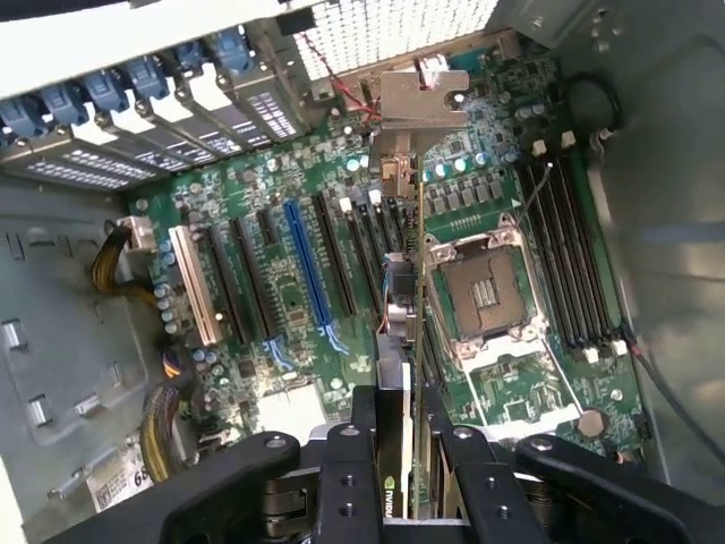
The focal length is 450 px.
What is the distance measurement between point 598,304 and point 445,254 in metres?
0.115

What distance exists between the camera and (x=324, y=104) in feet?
0.993

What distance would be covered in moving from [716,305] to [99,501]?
335 millimetres

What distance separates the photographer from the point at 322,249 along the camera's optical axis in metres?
0.320

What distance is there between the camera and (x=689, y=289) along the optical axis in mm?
242

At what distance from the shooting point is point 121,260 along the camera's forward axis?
1.013ft

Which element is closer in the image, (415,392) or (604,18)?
(415,392)

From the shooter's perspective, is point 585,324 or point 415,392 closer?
point 415,392

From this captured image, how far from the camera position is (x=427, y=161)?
31.4cm

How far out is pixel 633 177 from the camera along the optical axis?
266mm

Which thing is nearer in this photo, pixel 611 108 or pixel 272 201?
pixel 611 108

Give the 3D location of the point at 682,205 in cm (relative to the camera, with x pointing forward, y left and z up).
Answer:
(23.1, -16.8, 3.7)

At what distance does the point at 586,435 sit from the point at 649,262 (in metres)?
0.134

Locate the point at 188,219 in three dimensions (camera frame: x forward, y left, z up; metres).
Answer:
(0.323, 0.126, 0.042)

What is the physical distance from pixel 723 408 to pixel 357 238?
9.28 inches

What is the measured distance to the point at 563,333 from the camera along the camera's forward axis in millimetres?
316

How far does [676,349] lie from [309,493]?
10.34 inches

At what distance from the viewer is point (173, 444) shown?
0.257 metres

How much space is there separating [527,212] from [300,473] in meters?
0.268

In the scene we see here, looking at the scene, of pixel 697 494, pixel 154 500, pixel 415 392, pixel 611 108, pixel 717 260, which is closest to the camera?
pixel 154 500

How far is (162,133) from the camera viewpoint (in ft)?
0.785

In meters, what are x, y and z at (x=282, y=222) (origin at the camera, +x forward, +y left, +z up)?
(0.321, 0.057, 0.039)

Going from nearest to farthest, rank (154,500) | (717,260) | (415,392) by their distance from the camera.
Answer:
(154,500), (415,392), (717,260)
